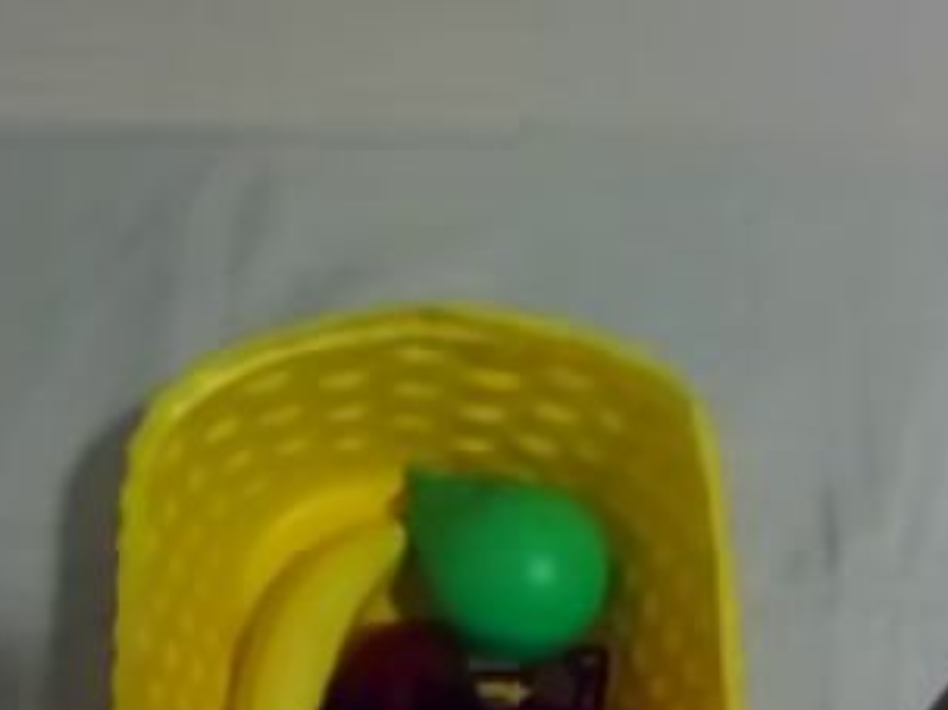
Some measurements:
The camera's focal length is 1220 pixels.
Ignore everything else; how wide is the green fruit at x=511, y=552 (inches)?

2.6

At what distance from the camera does the banana at x=330, y=583 appear (inches)?

17.2

Tell me how far it is between the banana at x=330, y=583 and the yellow basket at x=467, y=389. Measure in inches.

3.5

